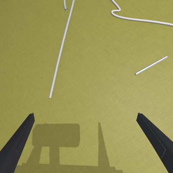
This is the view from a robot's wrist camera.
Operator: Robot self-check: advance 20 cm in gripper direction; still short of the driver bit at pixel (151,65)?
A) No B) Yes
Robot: A) No
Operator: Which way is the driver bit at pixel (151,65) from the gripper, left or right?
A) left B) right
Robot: B) right
